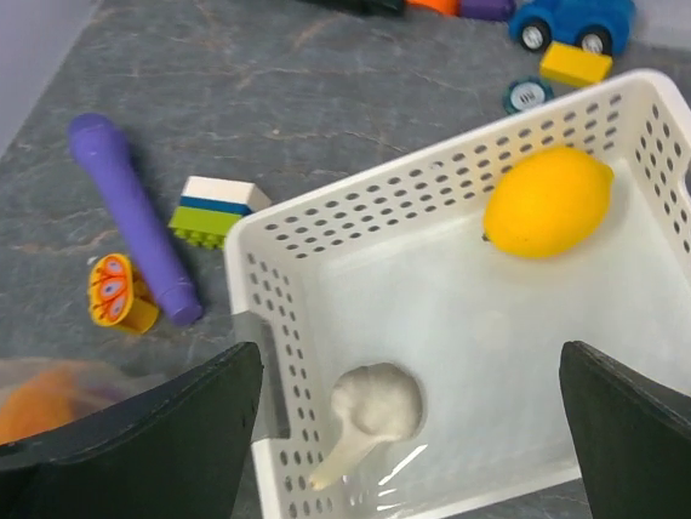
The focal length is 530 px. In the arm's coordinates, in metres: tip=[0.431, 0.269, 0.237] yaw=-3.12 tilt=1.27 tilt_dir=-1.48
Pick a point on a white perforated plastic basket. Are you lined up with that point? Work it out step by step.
White perforated plastic basket: pixel (373, 281)
Spot straight below the gripper: (483, 436)
Gap right in the image ≈ -0.078 m
Gap up in the image ≈ 0.116 m
Image right, in the arm's axes = (cos(yaw), sin(yaw)) = (cos(-3.12), sin(-3.12)) = (-1.000, -0.022)
Image up, in the arm's axes = (-sin(yaw), cos(yaw)) = (0.022, -1.000)
Move = gap right * image right + gap up * image up = -0.078 * (-1.000, -0.022) + 0.116 * (0.022, -1.000) = (0.081, -0.114) m
New position = tip + move = (0.431, 0.269) + (0.081, -0.114) = (0.512, 0.155) m
Distance to move = sqrt(0.081^2 + (-0.114)^2) = 0.140 m
Lined up (within 0.02 m)? 0.140 >= 0.02, so no
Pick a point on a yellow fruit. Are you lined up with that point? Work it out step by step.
Yellow fruit: pixel (552, 194)
Spot straight below the gripper: (483, 436)
Gap right in the image ≈ 0.055 m
Gap up in the image ≈ 0.138 m
Image right, in the arm's axes = (cos(yaw), sin(yaw)) = (cos(-3.12), sin(-3.12)) = (-1.000, -0.022)
Image up, in the arm's axes = (-sin(yaw), cos(yaw)) = (0.022, -1.000)
Move = gap right * image right + gap up * image up = 0.055 * (-1.000, -0.022) + 0.138 * (0.022, -1.000) = (-0.052, -0.139) m
New position = tip + move = (0.431, 0.269) + (-0.052, -0.139) = (0.379, 0.130) m
Distance to move = sqrt((-0.052)^2 + (-0.139)^2) = 0.148 m
Lined up (within 0.02 m)? 0.148 >= 0.02, so no
